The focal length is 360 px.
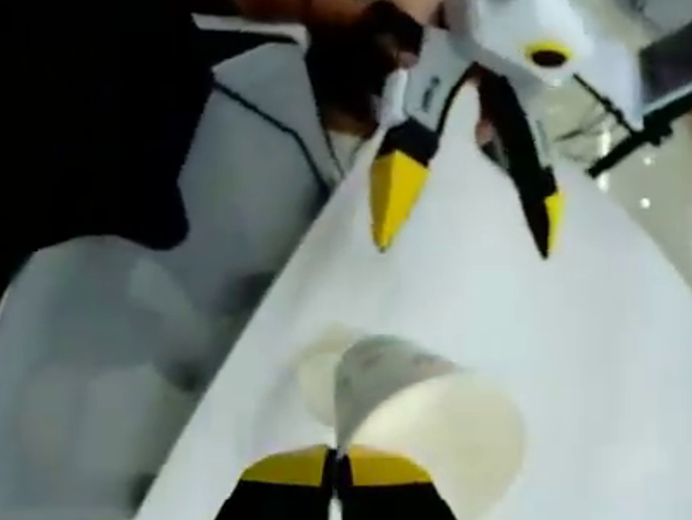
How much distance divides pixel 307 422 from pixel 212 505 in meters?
0.119

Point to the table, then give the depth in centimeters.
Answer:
(624,331), 43.2 centimeters

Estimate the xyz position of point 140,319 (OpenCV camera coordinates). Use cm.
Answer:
(-16.0, 4.4, 25.0)

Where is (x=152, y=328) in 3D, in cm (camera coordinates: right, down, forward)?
(-15.6, 5.3, 26.2)

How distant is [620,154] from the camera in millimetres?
562

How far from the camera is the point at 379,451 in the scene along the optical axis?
97 millimetres

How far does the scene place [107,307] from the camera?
220 mm

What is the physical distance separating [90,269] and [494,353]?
1.259ft

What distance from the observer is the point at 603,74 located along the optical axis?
411 millimetres

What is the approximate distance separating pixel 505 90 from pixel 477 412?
216 mm

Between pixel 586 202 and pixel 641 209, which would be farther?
pixel 641 209

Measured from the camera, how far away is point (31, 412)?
162 mm

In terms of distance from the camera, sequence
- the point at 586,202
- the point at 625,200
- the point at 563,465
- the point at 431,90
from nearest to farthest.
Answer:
1. the point at 431,90
2. the point at 563,465
3. the point at 586,202
4. the point at 625,200

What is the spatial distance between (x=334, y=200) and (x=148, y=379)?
0.839 ft

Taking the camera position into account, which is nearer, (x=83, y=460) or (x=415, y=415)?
(x=415, y=415)

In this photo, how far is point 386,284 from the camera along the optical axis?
1.197 feet

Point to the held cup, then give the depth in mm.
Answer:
(426,419), 102 mm

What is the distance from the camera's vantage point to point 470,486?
104mm

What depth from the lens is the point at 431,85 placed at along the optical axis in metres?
0.181
